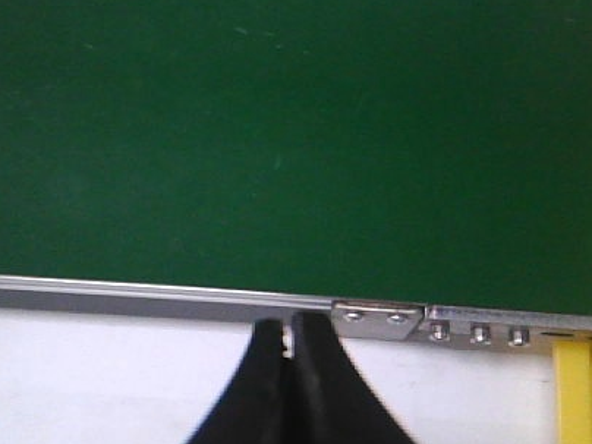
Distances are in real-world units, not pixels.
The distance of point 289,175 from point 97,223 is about eight centimetres.
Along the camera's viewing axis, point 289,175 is twenty-eight centimetres out.
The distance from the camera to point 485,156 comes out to twenty-eight centimetres.
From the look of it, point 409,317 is twenty-seven centimetres from the camera.
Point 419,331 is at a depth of thirty centimetres.
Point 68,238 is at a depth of twenty-seven centimetres.
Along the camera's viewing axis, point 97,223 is twenty-seven centimetres out.
